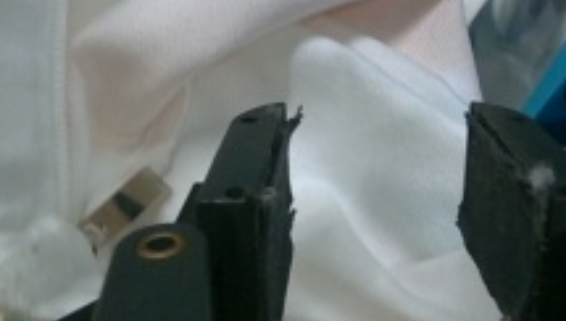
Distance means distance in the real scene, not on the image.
> Find the distance between point (377,185) and point (51,124). Answer in a sentence.
As the crow flies, point (377,185) to point (51,124) is 6.7 cm.
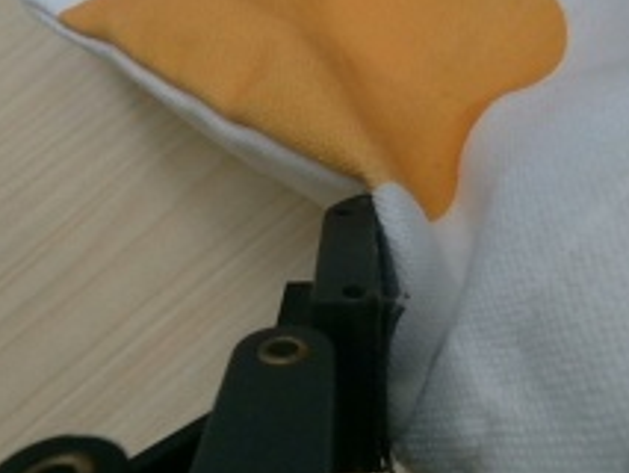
> Find the distance between point (84,78) and point (25,385). Answer in a sentence.
As the crow flies, point (84,78) to point (25,385) is 11.0 cm.
